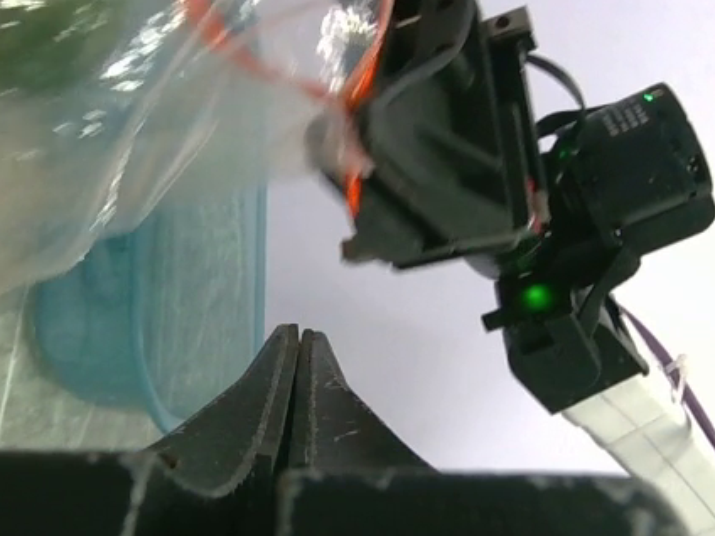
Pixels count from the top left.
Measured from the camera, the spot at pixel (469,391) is 833 millimeters away.
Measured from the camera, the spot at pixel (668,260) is 799 millimeters away.
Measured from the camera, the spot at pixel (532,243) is 309 millimeters away.
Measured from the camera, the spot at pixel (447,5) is 249 millimeters away.
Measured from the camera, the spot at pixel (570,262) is 324 millimeters away.
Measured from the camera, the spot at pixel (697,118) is 799 millimeters away.
